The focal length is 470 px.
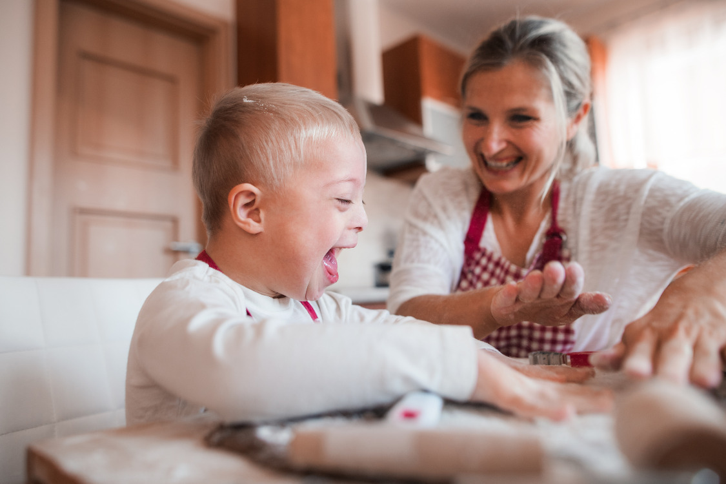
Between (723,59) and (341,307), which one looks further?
(723,59)

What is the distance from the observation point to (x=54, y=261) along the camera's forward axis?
2.17 metres

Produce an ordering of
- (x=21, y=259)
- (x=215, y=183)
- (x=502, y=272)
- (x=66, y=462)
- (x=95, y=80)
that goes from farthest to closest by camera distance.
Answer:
(x=95, y=80) → (x=21, y=259) → (x=502, y=272) → (x=215, y=183) → (x=66, y=462)

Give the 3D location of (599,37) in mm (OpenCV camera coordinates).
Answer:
(2005, -1735, 3969)

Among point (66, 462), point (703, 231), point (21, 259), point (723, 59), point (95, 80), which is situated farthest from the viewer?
point (723, 59)

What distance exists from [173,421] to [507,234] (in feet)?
3.13

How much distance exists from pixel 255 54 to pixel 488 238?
6.60ft

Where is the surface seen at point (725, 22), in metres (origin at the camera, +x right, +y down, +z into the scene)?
(2.54, -1.54, 3.29)

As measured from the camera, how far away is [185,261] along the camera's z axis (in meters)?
0.66

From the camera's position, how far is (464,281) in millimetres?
1202

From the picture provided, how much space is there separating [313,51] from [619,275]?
7.19 ft

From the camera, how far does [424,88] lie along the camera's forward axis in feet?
11.5

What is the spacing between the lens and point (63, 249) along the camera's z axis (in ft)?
7.24

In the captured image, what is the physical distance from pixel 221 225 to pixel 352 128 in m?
0.28

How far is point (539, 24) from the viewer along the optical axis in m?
1.16

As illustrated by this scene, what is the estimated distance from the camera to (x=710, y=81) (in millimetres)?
3330

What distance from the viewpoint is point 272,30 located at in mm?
2555

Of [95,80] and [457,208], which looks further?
[95,80]

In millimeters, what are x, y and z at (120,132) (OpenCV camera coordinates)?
(-1260, -568, 2434)

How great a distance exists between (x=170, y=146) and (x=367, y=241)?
56.1 inches

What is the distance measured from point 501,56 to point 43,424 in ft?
3.88

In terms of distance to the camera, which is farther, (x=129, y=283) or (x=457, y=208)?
(x=457, y=208)

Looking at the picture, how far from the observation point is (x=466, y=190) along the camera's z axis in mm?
1280
